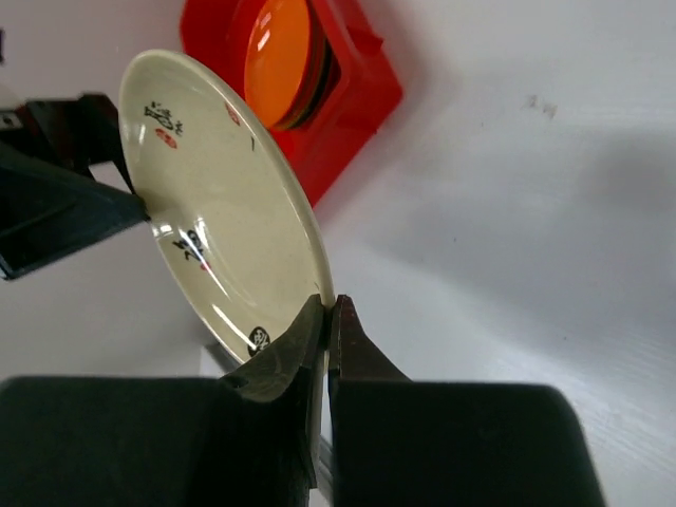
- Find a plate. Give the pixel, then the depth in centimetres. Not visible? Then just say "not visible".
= (217, 195), 19.6 cm
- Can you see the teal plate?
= no
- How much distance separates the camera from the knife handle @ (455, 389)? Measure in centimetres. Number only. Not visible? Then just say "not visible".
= not visible
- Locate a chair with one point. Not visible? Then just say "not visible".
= not visible
